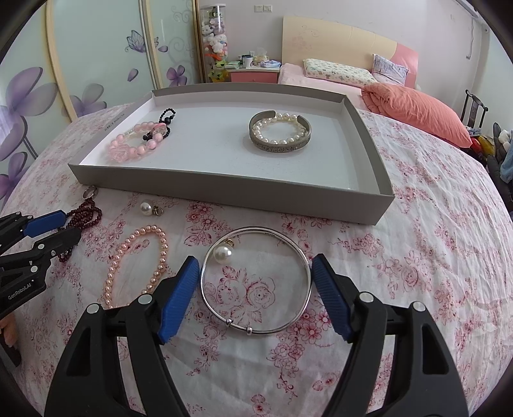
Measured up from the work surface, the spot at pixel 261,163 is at 0.0 in.
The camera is 4.8 in above the work surface.
